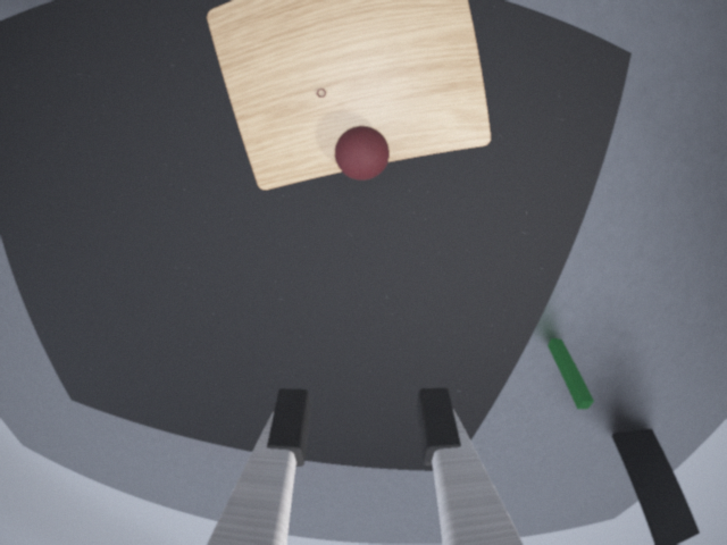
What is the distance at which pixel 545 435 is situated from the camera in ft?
7.40

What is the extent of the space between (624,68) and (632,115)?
1.23 m

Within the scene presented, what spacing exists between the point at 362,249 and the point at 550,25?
0.35 m

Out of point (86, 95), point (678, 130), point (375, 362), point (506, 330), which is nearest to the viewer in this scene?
point (86, 95)

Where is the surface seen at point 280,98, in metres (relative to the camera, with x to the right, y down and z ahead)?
(-0.090, -0.188, 0.357)

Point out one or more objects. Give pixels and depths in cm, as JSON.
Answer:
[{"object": "ball", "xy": [361, 152], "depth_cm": 33.4}]

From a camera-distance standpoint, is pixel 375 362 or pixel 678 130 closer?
pixel 375 362

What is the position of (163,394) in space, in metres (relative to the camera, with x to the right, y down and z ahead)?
(-0.404, 0.246, 0.632)

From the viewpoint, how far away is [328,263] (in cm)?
46.5

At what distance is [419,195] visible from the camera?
1.358ft

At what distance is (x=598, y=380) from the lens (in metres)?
1.95

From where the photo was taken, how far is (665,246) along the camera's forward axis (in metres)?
1.44

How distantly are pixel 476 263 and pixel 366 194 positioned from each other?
0.555 feet

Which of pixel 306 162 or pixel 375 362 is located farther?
pixel 375 362

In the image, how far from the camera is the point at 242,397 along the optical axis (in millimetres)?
617

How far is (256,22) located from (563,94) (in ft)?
1.14

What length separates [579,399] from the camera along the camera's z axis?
4.594 feet

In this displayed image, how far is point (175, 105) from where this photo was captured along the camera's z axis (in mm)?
357
